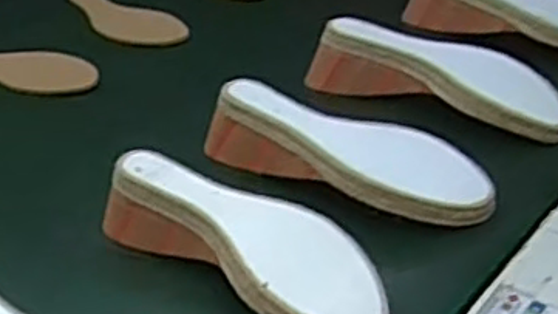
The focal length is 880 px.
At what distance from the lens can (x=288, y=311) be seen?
1.850 feet

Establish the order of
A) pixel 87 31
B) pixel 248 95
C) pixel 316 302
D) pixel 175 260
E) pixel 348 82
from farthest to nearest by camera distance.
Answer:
1. pixel 87 31
2. pixel 348 82
3. pixel 248 95
4. pixel 175 260
5. pixel 316 302

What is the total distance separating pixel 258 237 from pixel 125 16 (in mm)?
522

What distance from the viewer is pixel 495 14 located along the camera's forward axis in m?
0.93

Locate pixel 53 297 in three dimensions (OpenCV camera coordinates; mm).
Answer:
(-170, 106, 649)

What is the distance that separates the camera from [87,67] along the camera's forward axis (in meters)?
0.93

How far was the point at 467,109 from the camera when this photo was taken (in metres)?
0.79

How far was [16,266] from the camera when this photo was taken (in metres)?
0.68

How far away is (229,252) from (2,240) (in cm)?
22.1

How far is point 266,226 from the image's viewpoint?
2.041 feet

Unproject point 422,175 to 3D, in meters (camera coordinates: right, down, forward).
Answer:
(0.113, 0.015, 0.704)

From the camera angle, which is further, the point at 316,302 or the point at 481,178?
the point at 481,178

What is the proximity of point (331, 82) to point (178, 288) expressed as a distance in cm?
29.9

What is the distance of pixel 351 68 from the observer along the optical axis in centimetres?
85.0

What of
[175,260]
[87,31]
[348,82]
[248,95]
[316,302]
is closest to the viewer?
[316,302]

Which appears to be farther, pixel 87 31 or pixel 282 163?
pixel 87 31

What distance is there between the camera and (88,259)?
0.69 metres

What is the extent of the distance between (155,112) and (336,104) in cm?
18.1

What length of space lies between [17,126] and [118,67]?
0.15 meters

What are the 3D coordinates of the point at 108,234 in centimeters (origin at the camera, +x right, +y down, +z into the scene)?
(-13.4, 6.1, 68.5)

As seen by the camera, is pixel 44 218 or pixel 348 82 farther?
pixel 348 82

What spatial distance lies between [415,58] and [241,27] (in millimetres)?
260

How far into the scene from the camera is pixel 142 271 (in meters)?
0.67
